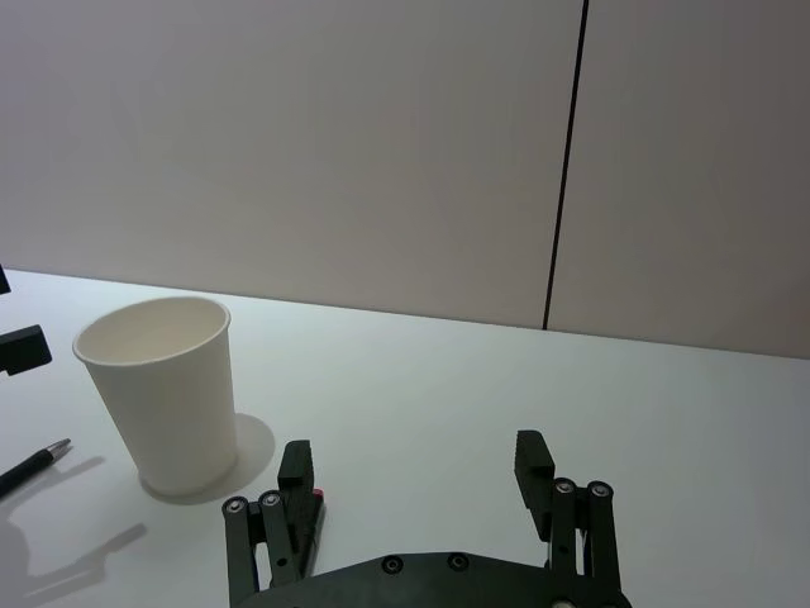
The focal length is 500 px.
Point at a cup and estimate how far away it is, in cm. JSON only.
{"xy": [166, 393], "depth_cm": 27.8}
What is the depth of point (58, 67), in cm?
51.9
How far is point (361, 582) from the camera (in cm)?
9.7
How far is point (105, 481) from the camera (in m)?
0.35
